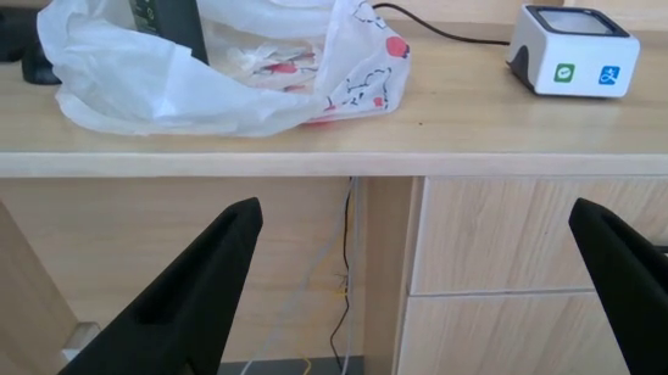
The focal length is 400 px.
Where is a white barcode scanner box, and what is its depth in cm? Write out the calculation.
Pixel: (573, 55)
Endpoints: (510, 48), (638, 54)
Apparent size = √((638 − 510)² + (54 − 48)²) = 128 px
Real size ≈ 12.4 cm
Depth = focal length × real size ÷ apparent size = 400 × 12.4 ÷ 128 = 38.8 cm
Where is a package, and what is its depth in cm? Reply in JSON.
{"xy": [274, 60], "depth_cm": 38.6}
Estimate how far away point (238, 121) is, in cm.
23.9
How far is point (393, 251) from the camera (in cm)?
41.8
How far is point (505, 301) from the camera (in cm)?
40.4
